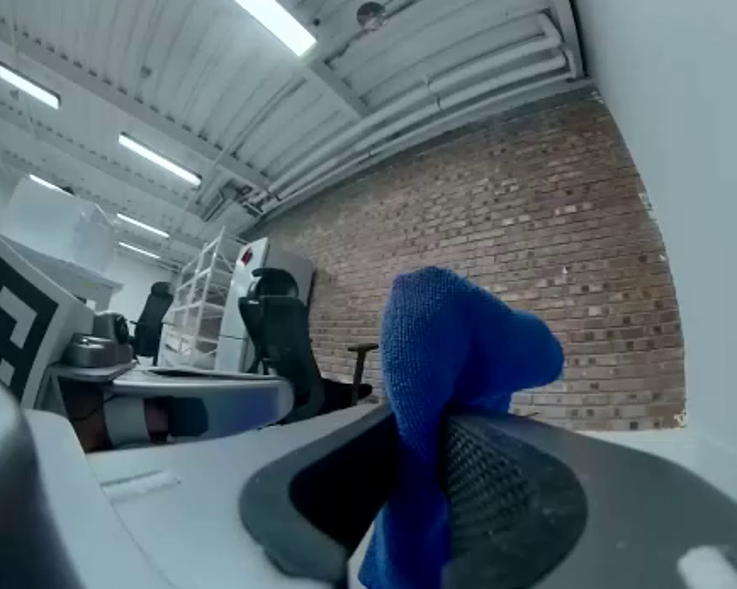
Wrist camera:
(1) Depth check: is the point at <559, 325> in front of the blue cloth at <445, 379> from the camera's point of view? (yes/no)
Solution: no
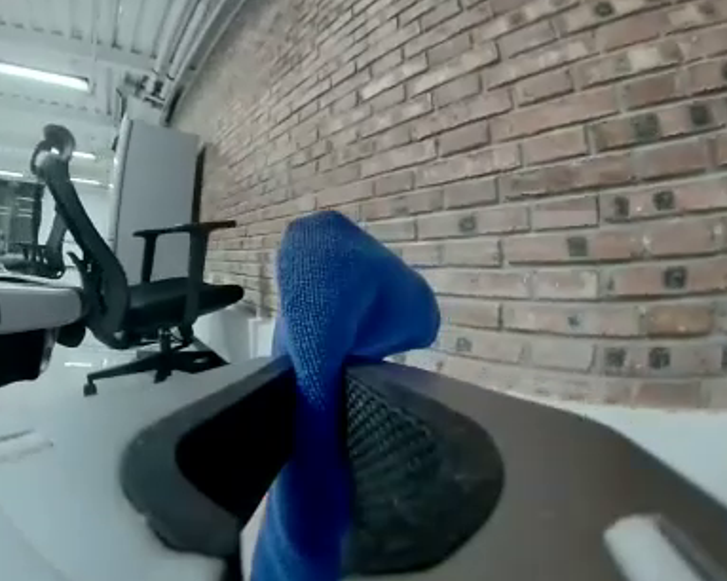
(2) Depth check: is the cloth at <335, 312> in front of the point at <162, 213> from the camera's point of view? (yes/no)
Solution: yes
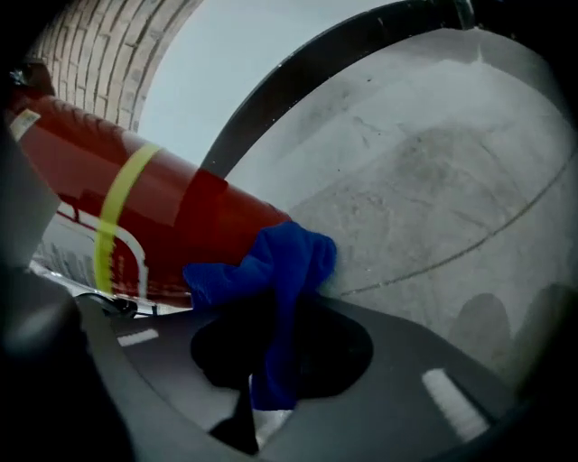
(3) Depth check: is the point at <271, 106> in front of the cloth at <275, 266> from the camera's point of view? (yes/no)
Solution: no
